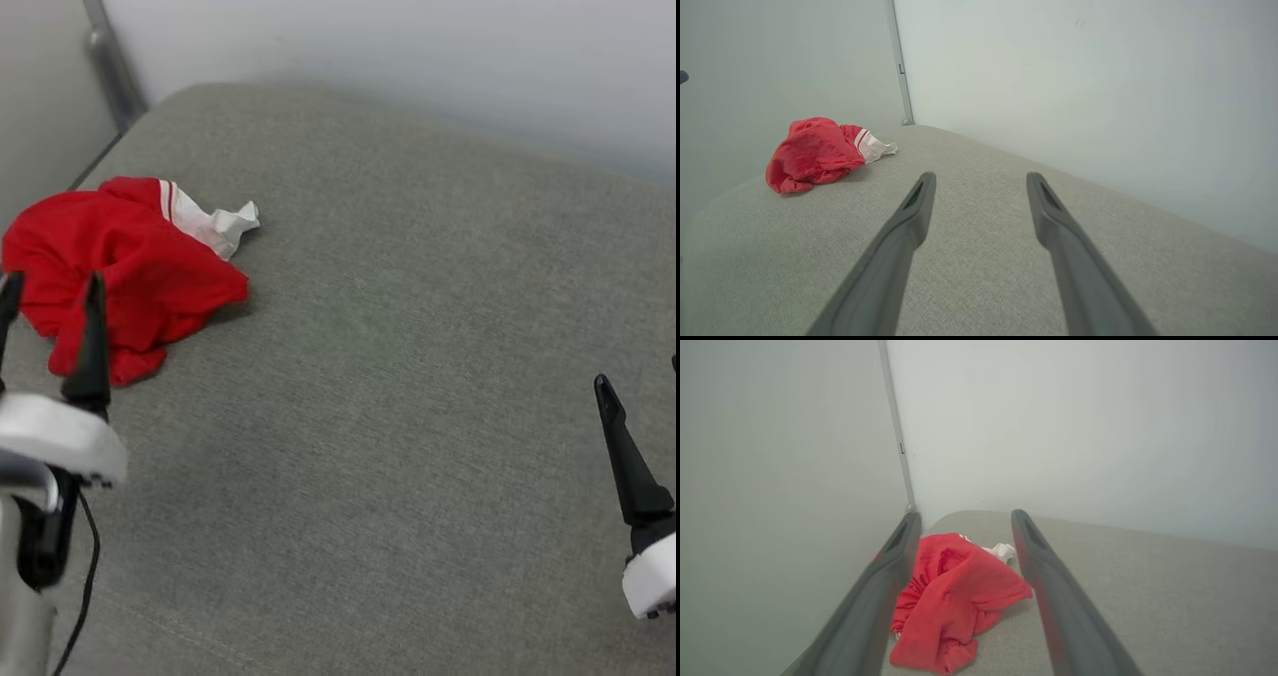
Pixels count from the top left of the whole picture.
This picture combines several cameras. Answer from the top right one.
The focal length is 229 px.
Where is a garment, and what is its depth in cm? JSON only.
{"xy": [821, 154], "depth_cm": 37.0}
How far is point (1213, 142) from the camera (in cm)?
39.3
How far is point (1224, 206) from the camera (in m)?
0.41
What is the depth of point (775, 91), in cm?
64.6
